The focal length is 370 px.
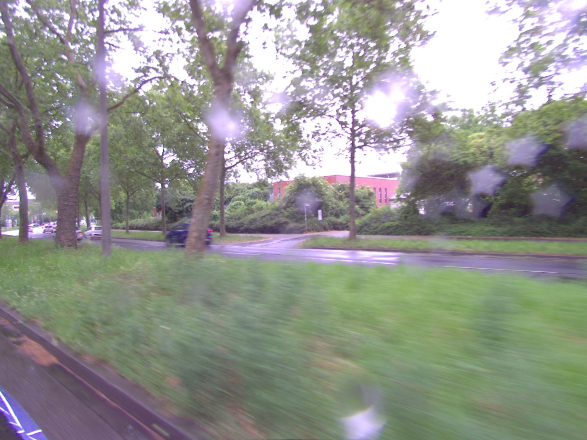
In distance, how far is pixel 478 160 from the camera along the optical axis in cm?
2217

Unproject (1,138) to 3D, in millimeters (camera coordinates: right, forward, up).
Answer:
(-18619, 23410, 5051)

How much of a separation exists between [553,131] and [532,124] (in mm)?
3102

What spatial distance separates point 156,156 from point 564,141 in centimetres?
3148

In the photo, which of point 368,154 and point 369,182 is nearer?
point 368,154

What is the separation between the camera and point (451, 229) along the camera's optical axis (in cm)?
2299

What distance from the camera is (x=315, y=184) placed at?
113 feet

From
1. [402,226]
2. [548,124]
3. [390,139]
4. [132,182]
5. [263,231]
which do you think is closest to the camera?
[548,124]

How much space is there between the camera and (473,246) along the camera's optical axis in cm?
1566

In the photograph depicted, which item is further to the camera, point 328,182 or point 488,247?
point 328,182

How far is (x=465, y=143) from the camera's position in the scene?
18.5 m

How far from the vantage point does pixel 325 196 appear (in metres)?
35.1

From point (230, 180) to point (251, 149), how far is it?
667cm

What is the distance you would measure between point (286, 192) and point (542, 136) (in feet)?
86.3

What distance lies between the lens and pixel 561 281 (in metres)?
5.66

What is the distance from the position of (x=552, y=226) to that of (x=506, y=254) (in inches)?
304

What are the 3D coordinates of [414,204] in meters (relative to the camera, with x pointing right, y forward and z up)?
(9.29, 28.13, 1.13)

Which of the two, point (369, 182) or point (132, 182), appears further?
point (369, 182)

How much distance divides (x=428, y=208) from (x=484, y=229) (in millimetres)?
9976

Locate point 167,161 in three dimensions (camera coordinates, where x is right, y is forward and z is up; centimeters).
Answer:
(-1400, 4064, 628)

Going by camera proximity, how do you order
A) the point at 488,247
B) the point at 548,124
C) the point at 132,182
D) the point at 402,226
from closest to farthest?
1. the point at 488,247
2. the point at 548,124
3. the point at 402,226
4. the point at 132,182

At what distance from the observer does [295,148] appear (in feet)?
91.9

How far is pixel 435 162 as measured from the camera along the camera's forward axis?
86.8ft
